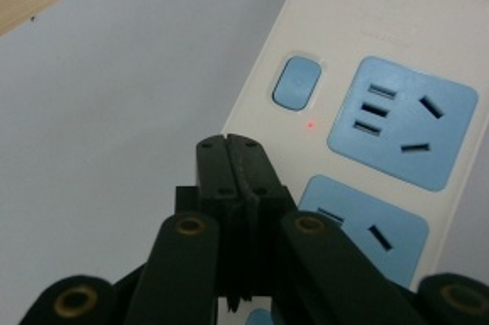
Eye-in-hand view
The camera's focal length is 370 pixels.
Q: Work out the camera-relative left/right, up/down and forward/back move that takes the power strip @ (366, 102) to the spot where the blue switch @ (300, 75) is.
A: 1.9 cm to the left / 1.0 cm up / 0.7 cm forward.
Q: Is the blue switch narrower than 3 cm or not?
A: Yes.
